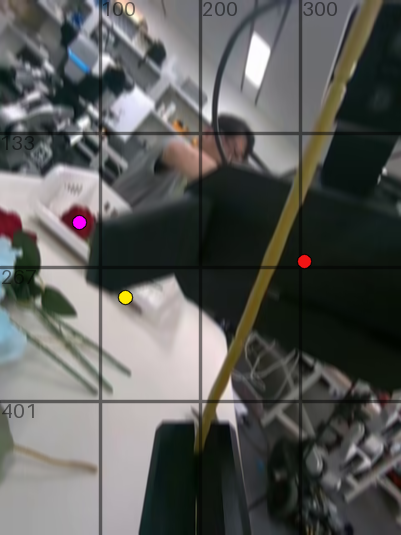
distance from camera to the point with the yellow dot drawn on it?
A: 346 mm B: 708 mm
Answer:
B: 708 mm
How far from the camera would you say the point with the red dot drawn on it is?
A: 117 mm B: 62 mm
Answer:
A: 117 mm
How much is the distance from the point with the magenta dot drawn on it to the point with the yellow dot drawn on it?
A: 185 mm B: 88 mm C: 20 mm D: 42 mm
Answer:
A: 185 mm
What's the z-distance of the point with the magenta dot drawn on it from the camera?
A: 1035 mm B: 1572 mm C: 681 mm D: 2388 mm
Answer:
C: 681 mm
